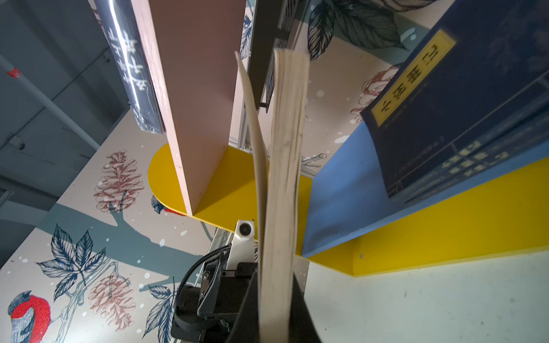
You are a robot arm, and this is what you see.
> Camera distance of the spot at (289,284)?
64 mm
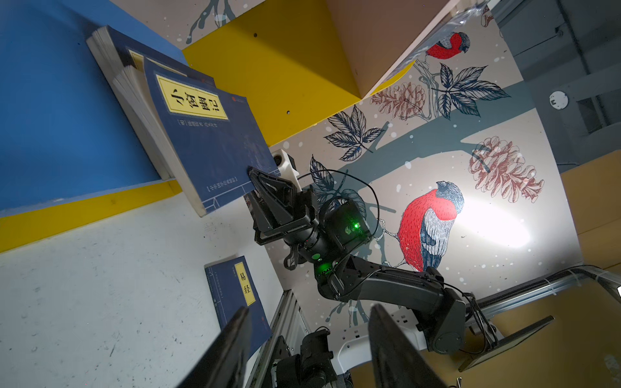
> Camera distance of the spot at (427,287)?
400 mm
